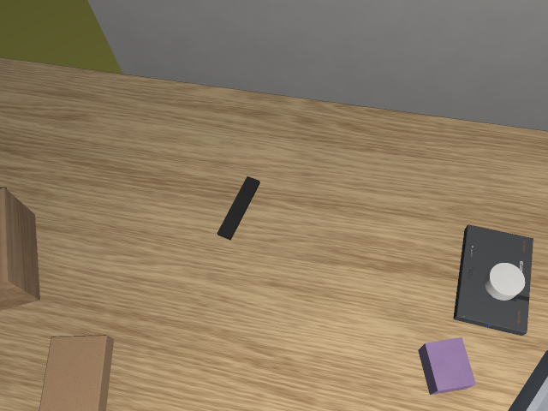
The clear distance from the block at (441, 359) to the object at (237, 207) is 7 inches.
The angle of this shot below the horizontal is 64 degrees.
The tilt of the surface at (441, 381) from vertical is 89 degrees.
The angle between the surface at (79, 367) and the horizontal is 0 degrees.
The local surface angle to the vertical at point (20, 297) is 0 degrees.
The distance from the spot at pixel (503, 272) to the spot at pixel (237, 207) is 9 inches.
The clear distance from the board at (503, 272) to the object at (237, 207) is 7 inches.
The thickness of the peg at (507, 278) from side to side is 1 inch.
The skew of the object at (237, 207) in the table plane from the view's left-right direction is 66 degrees.
